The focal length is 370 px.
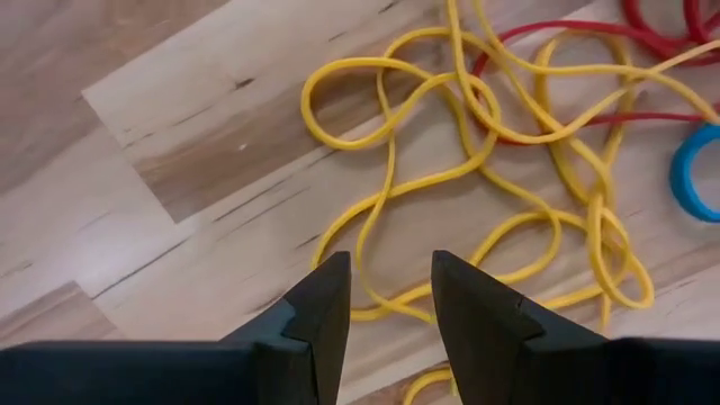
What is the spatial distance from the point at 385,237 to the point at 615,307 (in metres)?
0.086

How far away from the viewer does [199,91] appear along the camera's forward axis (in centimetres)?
9.8

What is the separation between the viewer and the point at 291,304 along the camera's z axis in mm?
71

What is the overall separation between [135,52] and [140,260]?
61mm

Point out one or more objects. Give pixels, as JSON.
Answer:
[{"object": "yellow band", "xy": [387, 309]}]

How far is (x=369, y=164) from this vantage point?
106 mm

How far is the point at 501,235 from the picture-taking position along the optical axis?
0.115m

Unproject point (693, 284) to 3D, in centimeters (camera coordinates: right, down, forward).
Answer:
(11.3, 2.7, 12.3)

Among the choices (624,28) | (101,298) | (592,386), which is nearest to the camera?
(592,386)

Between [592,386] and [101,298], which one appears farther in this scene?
[101,298]

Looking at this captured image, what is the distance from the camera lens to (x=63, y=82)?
0.317ft

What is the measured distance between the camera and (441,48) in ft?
0.319

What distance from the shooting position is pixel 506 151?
106 mm

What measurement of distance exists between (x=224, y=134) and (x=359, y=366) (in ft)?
0.295

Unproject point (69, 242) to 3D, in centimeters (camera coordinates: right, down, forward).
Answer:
(-9.0, 1.1, 11.1)

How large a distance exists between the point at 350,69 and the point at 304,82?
13mm

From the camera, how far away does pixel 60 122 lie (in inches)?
3.92

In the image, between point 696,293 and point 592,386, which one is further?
point 696,293
